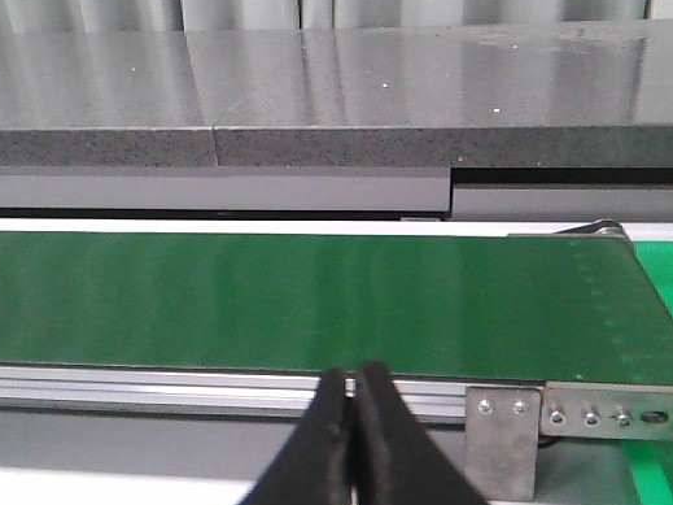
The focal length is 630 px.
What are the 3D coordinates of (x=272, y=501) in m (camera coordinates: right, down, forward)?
(-0.007, 0.028, 0.074)

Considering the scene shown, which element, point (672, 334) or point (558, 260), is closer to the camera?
point (672, 334)

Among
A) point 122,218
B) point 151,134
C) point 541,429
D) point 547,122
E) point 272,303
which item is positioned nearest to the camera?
point 541,429

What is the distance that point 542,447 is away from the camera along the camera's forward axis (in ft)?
1.037

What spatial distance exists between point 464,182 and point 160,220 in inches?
12.03

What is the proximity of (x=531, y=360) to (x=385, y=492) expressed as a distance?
0.245 m

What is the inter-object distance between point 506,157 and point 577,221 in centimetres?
9.6

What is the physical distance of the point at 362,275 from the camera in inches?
15.22

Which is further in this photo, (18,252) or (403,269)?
(18,252)

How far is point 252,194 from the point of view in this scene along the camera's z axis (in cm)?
62.3

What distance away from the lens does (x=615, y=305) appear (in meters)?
0.339

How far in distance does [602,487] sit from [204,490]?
8.05 inches

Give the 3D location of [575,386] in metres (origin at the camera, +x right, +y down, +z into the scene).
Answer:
(0.107, 0.060, 0.284)

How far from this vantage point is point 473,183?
1.934ft

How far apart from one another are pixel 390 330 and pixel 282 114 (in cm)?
33.6

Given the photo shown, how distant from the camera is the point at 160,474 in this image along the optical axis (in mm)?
353

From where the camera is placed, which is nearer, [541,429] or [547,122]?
[541,429]

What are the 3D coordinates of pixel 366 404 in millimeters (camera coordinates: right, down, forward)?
(5, 23, 97)

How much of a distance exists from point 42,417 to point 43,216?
0.323 metres

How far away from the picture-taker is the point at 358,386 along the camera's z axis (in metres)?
0.105

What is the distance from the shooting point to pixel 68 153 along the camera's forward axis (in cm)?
61.6

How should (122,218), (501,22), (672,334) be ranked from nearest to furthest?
(672,334), (122,218), (501,22)

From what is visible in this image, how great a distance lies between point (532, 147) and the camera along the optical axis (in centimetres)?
55.4
